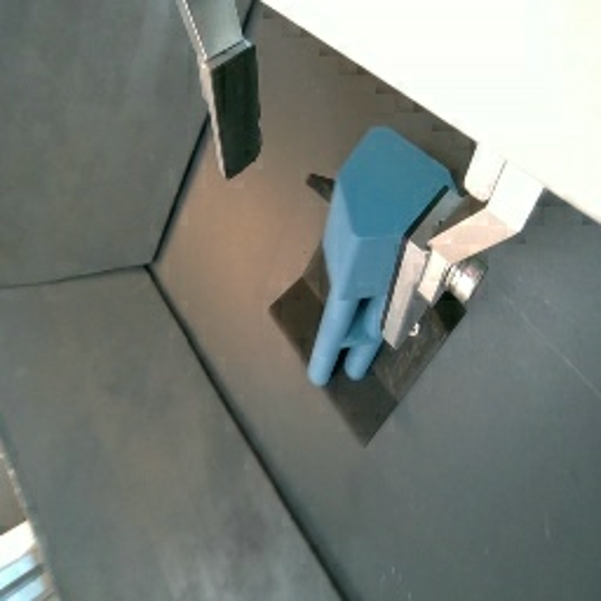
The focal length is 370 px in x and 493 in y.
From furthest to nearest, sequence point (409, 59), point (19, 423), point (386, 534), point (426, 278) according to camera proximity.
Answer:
point (19, 423) → point (386, 534) → point (426, 278) → point (409, 59)

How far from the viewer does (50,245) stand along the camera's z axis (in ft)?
1.442

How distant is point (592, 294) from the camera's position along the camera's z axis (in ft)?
0.766

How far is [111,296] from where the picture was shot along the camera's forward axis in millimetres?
455

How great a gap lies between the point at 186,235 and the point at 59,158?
5.78 inches

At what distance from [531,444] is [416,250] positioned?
21.5cm

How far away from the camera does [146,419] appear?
0.401 m

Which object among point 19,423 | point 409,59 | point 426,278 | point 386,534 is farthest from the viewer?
point 19,423

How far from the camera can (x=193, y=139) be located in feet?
1.300

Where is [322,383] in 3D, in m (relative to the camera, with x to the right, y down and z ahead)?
(0.023, 0.050, 0.292)

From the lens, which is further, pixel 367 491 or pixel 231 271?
pixel 231 271

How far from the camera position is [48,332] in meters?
0.437

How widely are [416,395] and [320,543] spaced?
0.515 ft

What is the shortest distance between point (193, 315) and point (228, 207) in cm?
10.9

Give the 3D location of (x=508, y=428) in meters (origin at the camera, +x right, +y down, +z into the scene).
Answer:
(0.157, 0.070, 0.265)

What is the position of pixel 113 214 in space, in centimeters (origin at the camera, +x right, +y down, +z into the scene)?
(-21.1, -7.6, 42.8)

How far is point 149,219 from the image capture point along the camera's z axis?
433mm

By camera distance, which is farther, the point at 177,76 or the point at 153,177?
the point at 153,177

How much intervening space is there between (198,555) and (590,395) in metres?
0.341

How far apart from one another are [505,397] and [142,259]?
404 millimetres

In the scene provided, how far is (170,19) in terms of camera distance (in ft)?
1.138

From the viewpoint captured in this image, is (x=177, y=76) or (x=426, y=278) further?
(x=177, y=76)

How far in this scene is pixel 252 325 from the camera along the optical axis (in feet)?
1.269
